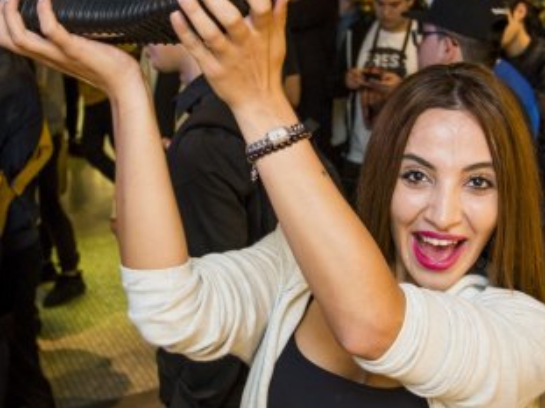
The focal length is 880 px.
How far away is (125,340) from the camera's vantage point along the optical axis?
415 centimetres

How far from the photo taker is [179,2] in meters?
0.86

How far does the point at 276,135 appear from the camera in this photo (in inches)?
35.5

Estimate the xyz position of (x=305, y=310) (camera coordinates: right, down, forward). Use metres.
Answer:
(0.05, 0.16, 1.34)

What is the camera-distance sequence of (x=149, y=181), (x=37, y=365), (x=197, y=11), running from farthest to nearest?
(x=37, y=365) > (x=149, y=181) > (x=197, y=11)

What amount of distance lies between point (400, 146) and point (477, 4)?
5.56 ft

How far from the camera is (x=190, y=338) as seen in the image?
1192 mm

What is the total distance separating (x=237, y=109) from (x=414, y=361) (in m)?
0.34

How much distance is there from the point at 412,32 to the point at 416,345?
336 centimetres

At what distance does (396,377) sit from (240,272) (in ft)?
1.33

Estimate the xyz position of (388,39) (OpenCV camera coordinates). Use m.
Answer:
(0.56, -0.79, 4.21)

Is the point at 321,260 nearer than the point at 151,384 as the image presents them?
Yes

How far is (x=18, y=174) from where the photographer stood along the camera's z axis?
316cm

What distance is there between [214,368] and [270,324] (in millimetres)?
586

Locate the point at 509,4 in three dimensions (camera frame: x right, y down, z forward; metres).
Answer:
(0.94, -0.80, 3.46)

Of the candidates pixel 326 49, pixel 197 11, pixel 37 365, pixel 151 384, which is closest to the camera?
pixel 197 11

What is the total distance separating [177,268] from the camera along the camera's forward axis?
1126 millimetres

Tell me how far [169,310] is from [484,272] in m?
0.50

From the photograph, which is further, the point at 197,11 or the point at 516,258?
the point at 516,258

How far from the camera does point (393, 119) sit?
4.37 feet

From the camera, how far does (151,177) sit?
1.09 metres

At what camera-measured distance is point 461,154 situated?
123 cm

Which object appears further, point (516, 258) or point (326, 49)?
point (326, 49)
